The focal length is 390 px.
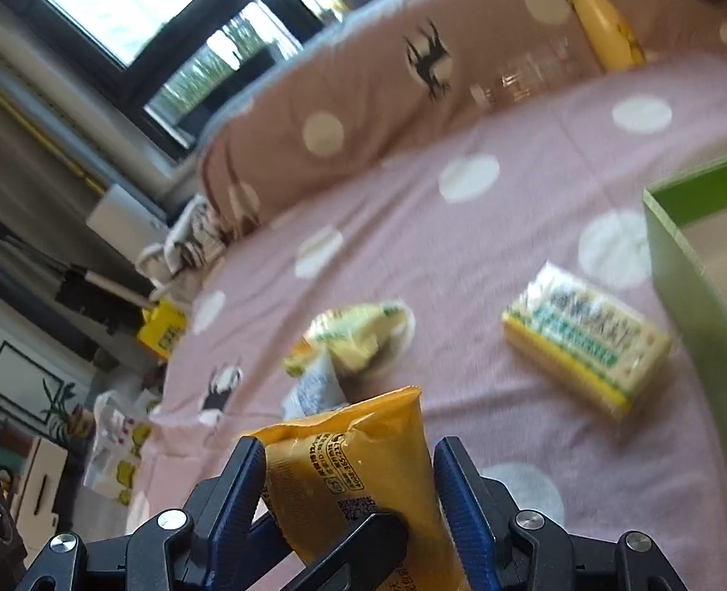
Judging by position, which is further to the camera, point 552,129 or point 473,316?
point 552,129

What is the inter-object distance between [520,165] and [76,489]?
7.592 feet

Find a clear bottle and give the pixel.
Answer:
(528, 76)

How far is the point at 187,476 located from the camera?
0.338 metres

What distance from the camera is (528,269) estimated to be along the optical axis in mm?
270

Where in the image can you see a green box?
[686,291]

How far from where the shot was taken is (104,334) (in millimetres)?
1316

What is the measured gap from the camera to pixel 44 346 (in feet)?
5.864

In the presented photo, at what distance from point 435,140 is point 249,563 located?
0.527 metres

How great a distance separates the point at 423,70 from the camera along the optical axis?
49.4 cm

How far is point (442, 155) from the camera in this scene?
439mm

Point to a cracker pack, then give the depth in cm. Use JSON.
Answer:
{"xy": [585, 342], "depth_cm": 19.0}

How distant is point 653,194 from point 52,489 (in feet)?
7.674

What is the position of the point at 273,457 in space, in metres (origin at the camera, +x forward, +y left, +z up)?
(0.107, 0.027, -0.048)

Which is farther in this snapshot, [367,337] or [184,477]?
[184,477]

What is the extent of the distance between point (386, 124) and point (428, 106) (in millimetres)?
71

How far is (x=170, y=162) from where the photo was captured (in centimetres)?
126.2

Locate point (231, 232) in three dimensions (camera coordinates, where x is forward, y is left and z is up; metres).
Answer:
(0.705, 0.248, 0.124)

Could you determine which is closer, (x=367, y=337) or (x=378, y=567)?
(x=378, y=567)

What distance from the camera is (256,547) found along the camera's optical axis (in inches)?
4.51

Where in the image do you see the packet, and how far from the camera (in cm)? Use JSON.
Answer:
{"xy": [357, 481], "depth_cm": 9.5}
